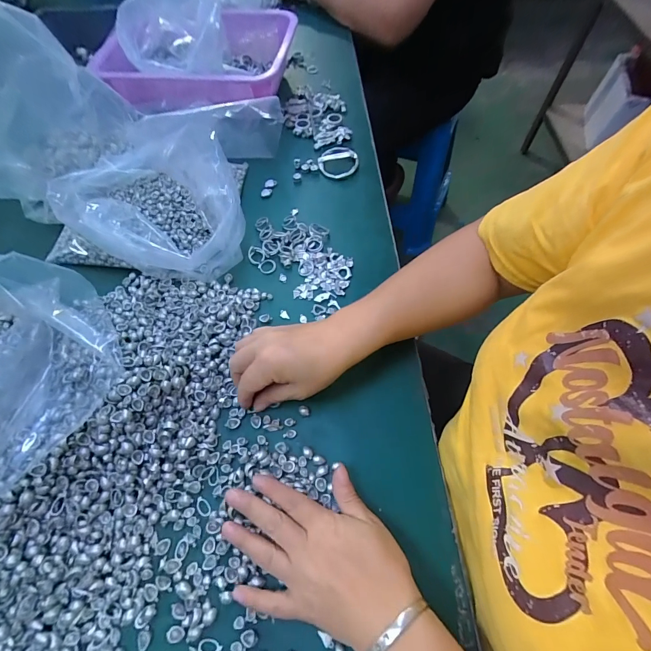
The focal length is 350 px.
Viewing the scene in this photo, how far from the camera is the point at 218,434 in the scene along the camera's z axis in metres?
0.34

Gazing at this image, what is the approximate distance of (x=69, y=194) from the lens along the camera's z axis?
0.40m

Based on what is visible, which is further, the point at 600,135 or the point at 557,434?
the point at 600,135

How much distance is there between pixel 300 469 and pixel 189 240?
0.30m

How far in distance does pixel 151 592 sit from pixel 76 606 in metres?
0.06

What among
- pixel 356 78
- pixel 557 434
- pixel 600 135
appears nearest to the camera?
pixel 557 434

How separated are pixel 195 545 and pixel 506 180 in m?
1.63

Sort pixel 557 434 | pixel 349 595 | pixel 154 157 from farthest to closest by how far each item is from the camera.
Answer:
pixel 154 157, pixel 349 595, pixel 557 434

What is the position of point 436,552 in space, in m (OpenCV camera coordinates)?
(0.093, 0.190, 0.289)

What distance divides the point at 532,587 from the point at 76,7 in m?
1.32

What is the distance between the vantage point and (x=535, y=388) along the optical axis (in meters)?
0.21

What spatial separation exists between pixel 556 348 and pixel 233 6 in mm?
671

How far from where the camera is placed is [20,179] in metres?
0.43

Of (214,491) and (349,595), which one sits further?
(214,491)

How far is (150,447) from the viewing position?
0.32 m

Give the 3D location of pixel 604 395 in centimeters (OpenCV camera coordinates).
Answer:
(14.1, 3.5, 17.5)

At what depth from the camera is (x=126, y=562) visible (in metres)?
0.29

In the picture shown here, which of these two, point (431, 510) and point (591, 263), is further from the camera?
point (431, 510)

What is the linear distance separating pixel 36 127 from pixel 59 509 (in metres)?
0.49

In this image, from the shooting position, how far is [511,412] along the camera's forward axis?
222 mm

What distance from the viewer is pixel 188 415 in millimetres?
339

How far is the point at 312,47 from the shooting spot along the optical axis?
60.3 cm

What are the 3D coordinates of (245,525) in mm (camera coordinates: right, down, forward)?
(-69, 173, 298)
